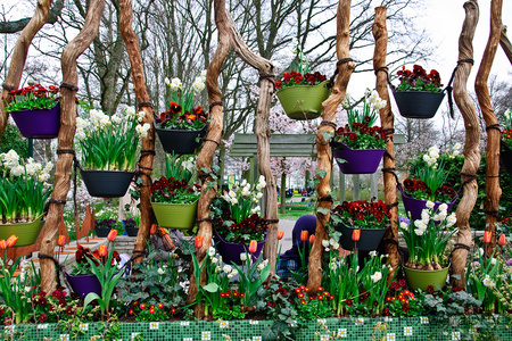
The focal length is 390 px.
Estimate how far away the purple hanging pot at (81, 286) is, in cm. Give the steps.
Endpoints: (69, 284), (100, 284)
Real size ≈ 17.5 cm
Size in pixels = 100 − 69 = 31 px
Distance from the camera = focal length × real size / size in pixels = 390 × 17.5 / 31 = 220.2 cm
